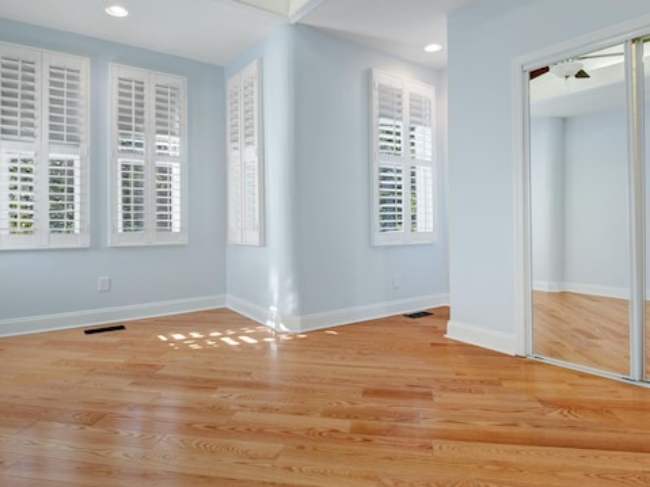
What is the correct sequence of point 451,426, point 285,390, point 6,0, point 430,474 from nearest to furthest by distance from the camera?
1. point 430,474
2. point 451,426
3. point 285,390
4. point 6,0

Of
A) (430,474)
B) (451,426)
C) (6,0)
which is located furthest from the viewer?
(6,0)

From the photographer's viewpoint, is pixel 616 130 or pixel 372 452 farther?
pixel 616 130

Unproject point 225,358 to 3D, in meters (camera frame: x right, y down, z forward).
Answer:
(-0.71, 0.82, 3.05)

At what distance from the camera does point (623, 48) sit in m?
2.44

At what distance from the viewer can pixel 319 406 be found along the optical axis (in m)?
2.25

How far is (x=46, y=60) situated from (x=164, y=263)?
2123 millimetres

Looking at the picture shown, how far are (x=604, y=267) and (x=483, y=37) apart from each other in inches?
74.0

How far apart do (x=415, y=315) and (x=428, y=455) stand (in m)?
2.59

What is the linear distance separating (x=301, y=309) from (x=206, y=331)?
34.1 inches

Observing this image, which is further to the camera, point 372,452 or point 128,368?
point 128,368

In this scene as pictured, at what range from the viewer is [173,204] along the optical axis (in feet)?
14.5

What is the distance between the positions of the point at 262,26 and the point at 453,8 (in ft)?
5.38

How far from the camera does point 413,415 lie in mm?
2121

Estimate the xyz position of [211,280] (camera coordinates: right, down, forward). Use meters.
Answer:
(-1.26, 0.40, 4.71)

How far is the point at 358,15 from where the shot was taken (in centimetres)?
343

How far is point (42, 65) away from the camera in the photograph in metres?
3.67

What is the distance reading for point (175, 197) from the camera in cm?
441

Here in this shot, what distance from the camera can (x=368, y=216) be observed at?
4.13 m

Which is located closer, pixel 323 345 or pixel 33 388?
pixel 33 388

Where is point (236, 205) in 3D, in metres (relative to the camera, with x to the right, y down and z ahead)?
(-0.93, -0.41, 4.44)

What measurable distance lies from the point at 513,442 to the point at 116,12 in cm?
409

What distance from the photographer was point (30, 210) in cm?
367
